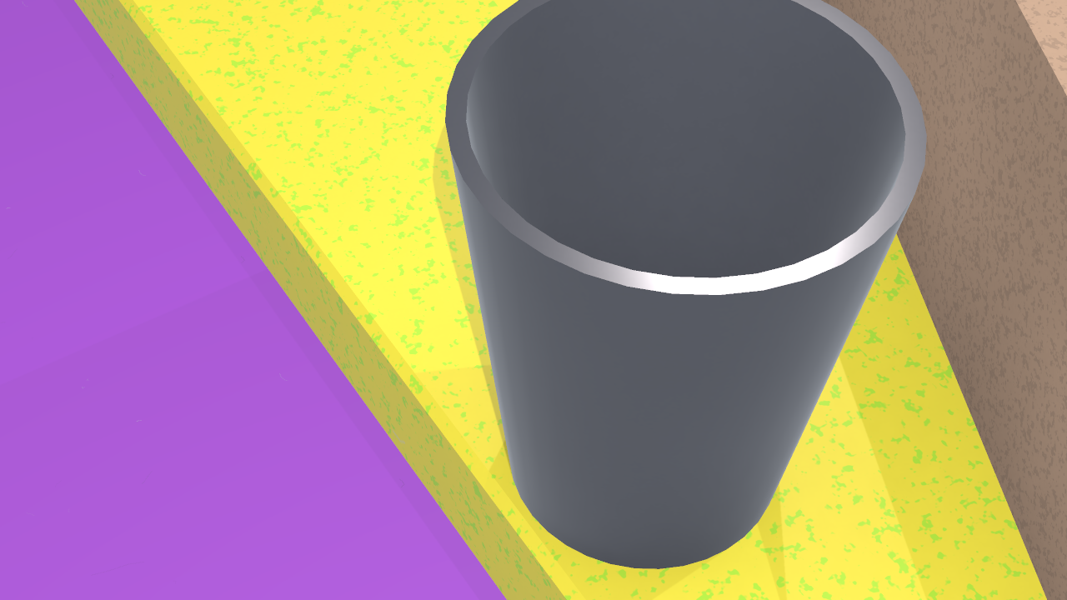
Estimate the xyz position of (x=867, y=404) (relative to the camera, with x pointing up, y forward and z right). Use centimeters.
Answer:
(-1.9, 32.1, 6.2)

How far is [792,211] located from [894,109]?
3.7cm

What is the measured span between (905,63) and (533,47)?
9.7 cm

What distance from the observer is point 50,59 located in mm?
1294

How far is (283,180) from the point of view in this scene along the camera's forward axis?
355 mm

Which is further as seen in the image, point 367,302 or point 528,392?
point 367,302

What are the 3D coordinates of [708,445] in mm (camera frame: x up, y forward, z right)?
(-22, 262, 26)

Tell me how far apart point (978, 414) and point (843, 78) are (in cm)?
8.2

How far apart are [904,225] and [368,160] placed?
0.109 metres

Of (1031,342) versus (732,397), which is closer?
(732,397)

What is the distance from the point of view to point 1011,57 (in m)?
0.285

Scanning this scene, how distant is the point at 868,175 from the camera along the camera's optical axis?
0.864 feet

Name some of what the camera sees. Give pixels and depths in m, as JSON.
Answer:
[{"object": "cup", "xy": [672, 187], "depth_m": 0.298}]

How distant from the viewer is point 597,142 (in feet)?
0.948

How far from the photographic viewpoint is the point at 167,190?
1209 mm

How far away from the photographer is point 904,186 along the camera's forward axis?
241mm

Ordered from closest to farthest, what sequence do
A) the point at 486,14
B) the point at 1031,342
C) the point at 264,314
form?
the point at 1031,342 < the point at 486,14 < the point at 264,314

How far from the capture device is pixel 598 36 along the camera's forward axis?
275 millimetres
